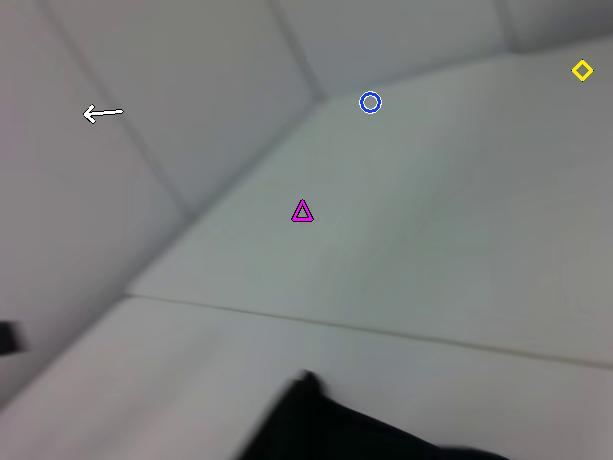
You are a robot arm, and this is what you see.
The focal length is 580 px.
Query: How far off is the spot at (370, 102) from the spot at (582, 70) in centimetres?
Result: 39.2 centimetres
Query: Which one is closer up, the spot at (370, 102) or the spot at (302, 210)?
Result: the spot at (302, 210)
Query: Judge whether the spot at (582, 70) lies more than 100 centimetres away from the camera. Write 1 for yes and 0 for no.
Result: 0
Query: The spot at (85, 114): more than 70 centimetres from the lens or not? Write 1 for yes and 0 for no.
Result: 1
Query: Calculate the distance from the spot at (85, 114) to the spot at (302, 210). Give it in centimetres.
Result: 35.3 centimetres
